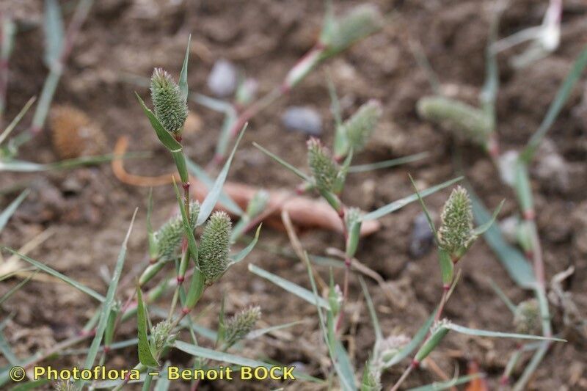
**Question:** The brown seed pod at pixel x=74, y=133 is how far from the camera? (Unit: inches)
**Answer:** 10.2 in.

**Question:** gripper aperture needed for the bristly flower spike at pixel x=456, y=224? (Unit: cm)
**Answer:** 0.6 cm.

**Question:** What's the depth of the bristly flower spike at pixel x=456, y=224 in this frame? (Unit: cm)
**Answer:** 18.2 cm.

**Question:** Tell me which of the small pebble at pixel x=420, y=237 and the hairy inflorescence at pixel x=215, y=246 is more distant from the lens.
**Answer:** The small pebble.

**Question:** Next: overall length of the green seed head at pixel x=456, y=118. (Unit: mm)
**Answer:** 21 mm.

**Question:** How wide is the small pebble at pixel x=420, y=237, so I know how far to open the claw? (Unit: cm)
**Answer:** 0.6 cm.

